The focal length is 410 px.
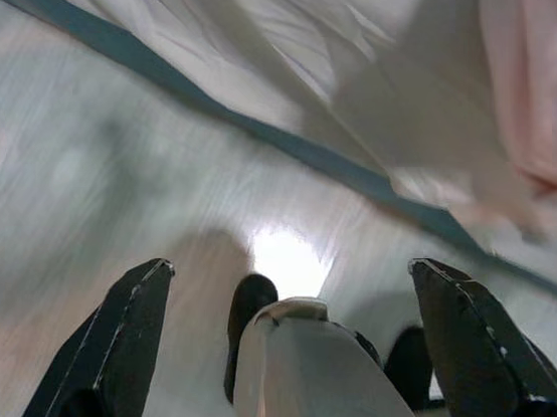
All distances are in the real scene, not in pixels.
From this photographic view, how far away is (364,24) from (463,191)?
0.592 ft

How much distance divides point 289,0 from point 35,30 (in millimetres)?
517

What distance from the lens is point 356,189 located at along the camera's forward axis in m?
0.644

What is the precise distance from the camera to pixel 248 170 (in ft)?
2.069

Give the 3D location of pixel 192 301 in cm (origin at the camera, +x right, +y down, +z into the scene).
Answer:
(-12.8, 14.0, 60.8)

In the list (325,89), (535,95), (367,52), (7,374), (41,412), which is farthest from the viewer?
(7,374)

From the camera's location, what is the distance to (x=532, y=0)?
0.524 feet

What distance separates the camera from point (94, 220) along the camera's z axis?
0.589 m

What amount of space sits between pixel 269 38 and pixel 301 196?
0.382 m

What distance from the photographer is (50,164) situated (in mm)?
581

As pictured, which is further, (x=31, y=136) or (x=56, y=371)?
(x=31, y=136)

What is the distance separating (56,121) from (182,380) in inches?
16.65

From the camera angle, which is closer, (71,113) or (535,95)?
(535,95)

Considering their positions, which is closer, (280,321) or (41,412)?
(41,412)

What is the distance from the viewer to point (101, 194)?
0.592 meters

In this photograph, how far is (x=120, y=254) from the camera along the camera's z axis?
0.593m

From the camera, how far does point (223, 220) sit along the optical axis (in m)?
0.621

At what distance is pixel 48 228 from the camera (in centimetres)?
57.8

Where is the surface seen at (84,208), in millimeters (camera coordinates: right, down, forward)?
(-282, 0, 587)

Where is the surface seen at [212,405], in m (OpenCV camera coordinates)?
(-0.098, 0.293, 0.605)

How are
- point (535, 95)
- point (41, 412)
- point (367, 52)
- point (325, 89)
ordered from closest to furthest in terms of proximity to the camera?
point (41, 412) → point (535, 95) → point (367, 52) → point (325, 89)

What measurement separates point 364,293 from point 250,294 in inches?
7.41

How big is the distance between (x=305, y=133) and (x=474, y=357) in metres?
0.320
